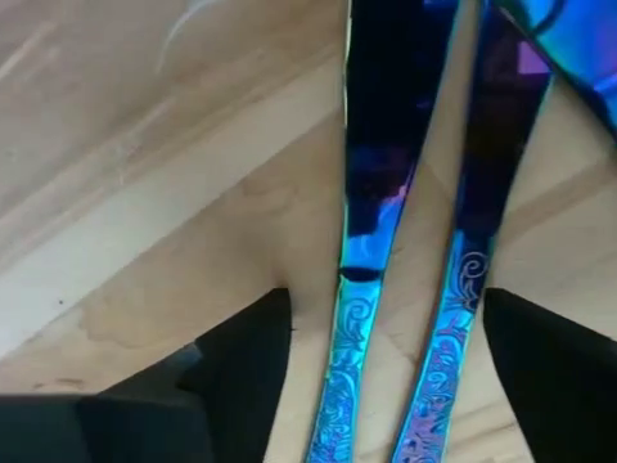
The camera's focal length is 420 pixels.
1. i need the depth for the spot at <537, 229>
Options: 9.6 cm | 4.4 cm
9.6 cm
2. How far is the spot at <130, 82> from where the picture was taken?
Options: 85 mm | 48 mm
85 mm
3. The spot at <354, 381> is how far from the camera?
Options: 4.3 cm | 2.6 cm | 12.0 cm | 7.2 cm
12.0 cm
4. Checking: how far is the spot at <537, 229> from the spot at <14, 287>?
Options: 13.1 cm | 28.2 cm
13.1 cm
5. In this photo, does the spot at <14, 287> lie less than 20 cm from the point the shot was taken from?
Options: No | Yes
Yes
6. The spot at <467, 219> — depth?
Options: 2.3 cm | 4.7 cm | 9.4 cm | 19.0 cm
9.4 cm
